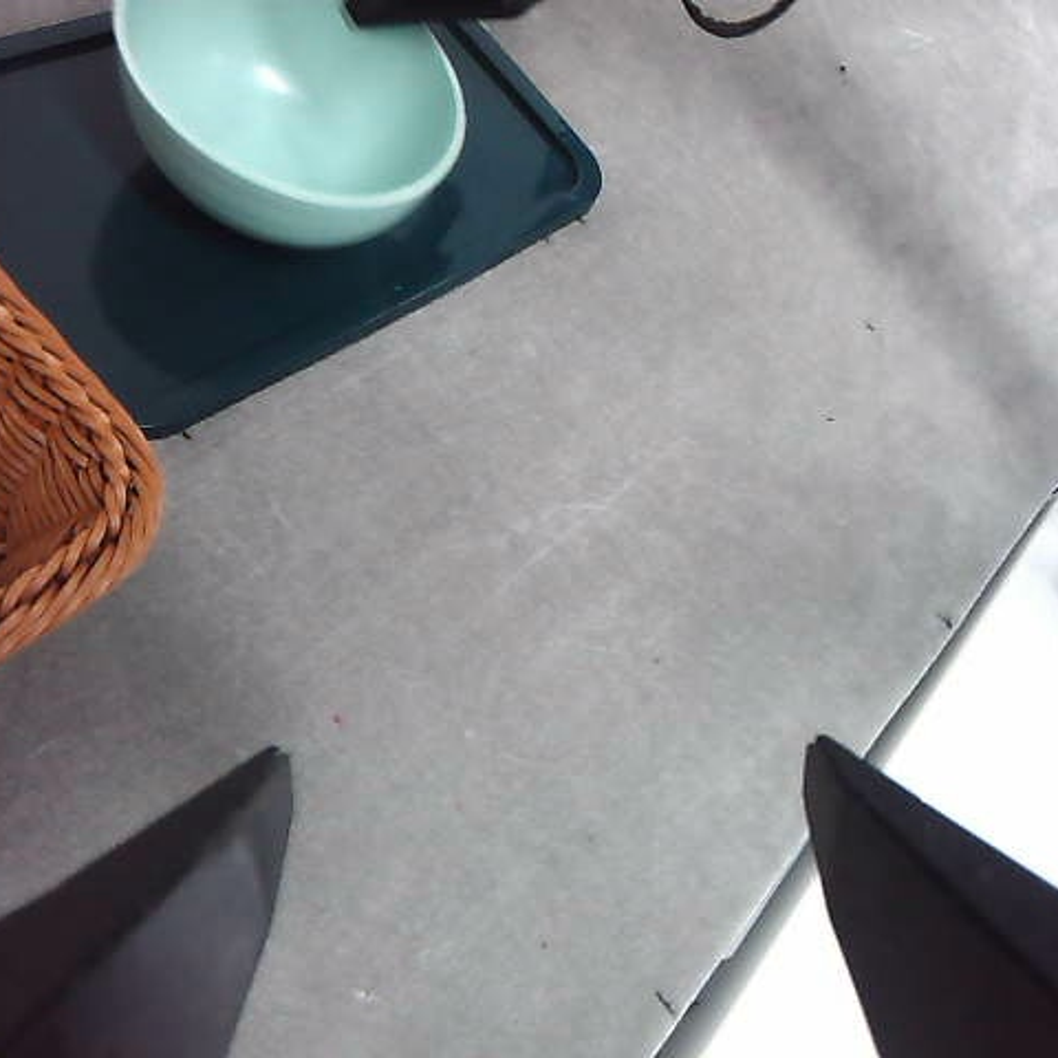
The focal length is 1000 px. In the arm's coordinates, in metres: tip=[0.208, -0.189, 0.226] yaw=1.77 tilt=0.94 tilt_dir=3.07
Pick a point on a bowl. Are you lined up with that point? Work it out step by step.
Bowl: pixel (307, 126)
Spot straight below the gripper: (309, 977)
Gap right in the image ≈ -0.044 m
Gap up in the image ≈ 0.309 m
Image right, in the arm's axes = (cos(yaw), sin(yaw)) = (cos(1.77), sin(1.77)) = (-0.198, 0.980)
Image up, in the arm's axes = (-sin(yaw), cos(yaw)) = (-0.980, -0.198)
Move = gap right · image right + gap up · image up = -0.044 · (-0.198, 0.980) + 0.309 · (-0.980, -0.198) = (-0.294, -0.104) m
New position = tip + move = (0.208, -0.189) + (-0.294, -0.104) = (-0.086, -0.293) m
Length of the move = √((-0.294)² + (-0.104)²) = 0.312 m
Lined up (within 0.02 m)? 0.312 ≥ 0.02, so no
